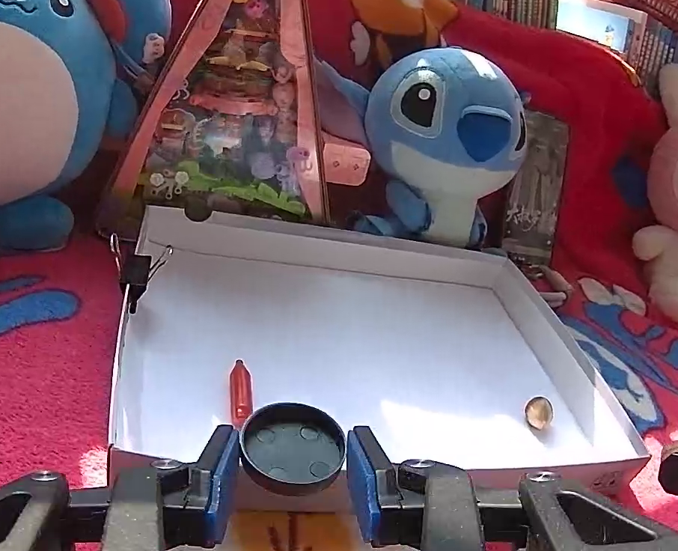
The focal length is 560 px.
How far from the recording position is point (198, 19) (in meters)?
0.331

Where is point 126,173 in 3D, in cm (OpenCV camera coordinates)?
(-15.1, -7.5, 37.6)

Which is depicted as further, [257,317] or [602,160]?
[602,160]

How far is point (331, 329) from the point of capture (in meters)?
0.367

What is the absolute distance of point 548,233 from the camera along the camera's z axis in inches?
22.72

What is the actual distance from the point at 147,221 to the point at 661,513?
1.316ft

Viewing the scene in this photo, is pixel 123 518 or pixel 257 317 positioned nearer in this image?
pixel 123 518

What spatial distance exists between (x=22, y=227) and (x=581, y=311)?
0.495m

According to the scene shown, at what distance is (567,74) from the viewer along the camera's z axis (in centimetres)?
54.4

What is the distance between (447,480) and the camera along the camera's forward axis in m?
0.097

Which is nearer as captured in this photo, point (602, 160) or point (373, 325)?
point (373, 325)

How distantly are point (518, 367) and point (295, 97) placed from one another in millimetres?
254

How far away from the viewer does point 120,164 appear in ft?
1.214

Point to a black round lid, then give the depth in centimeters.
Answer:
(292, 448), 16.0 centimeters

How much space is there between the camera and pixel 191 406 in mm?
271

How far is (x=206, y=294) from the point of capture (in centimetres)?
35.9

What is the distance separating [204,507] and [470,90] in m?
0.383

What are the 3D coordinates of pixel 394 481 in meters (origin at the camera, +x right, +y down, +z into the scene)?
(0.012, 0.042, 0.108)
